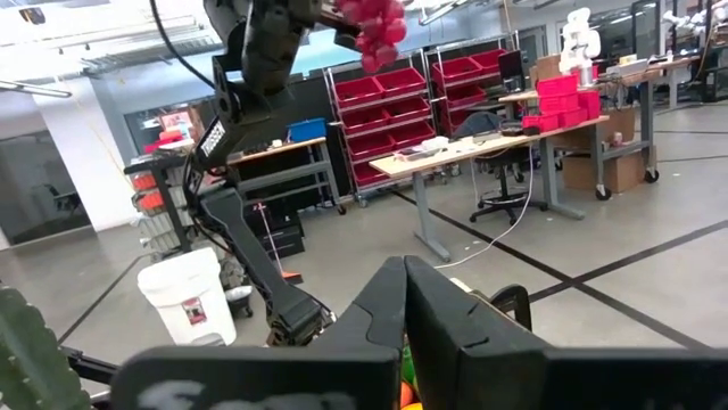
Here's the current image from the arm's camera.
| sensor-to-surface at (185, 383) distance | 0.04 meters |
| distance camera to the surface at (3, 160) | 4.80 meters |
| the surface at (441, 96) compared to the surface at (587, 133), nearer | the surface at (587, 133) |
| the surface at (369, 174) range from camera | 4.50 meters |
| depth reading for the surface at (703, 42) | 4.51 meters |
